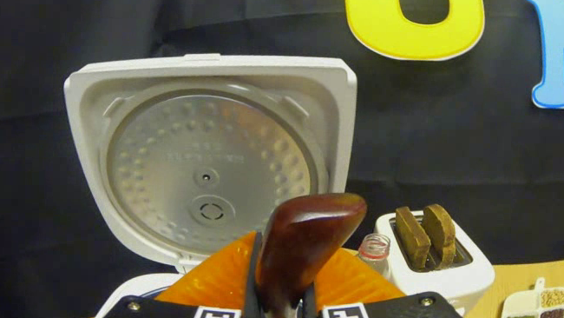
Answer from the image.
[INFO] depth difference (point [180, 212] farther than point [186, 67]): 0.07 metres
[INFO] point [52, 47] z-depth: 0.48 metres
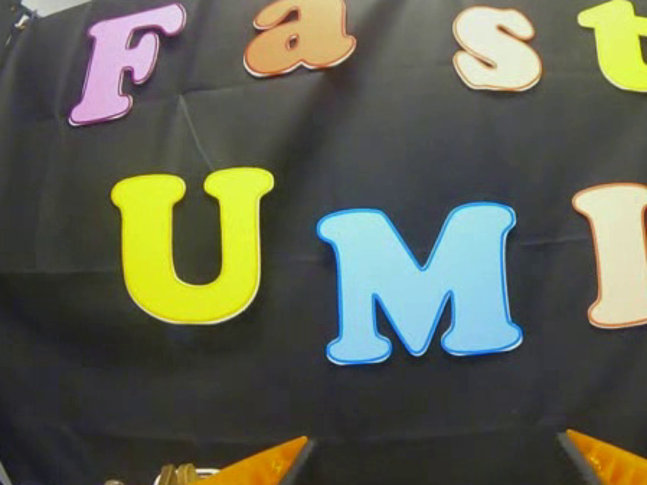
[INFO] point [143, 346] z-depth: 0.82 metres
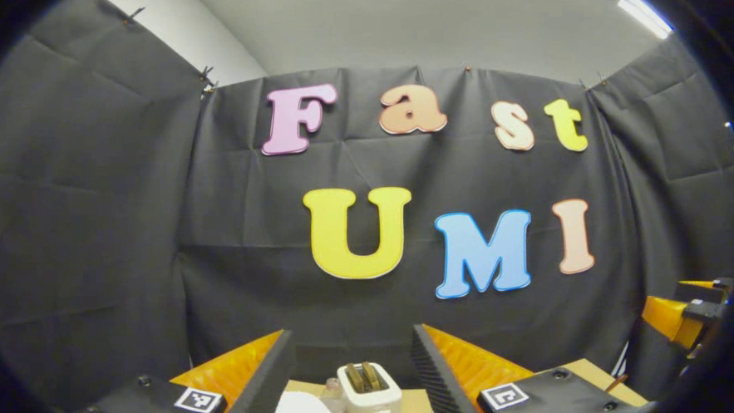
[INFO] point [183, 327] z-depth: 0.78 metres
